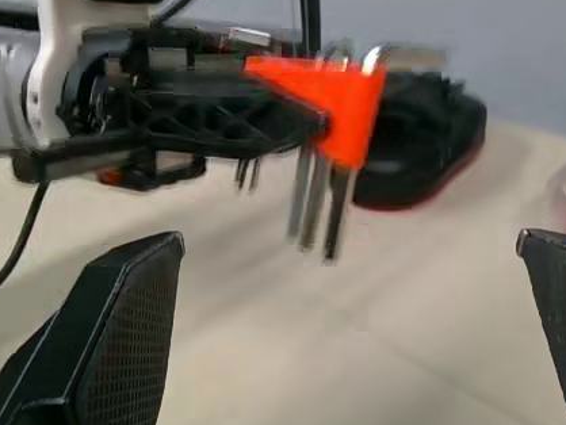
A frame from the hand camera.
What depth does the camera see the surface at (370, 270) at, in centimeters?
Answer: It's about 44 centimeters away.
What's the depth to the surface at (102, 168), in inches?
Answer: Close to 7 inches.
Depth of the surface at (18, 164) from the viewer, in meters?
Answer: It's 0.16 meters away.
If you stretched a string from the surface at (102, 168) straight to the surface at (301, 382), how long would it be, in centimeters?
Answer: roughly 22 centimeters
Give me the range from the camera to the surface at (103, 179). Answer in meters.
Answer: Somewhere near 0.19 meters.
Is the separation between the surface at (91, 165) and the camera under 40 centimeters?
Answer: Yes
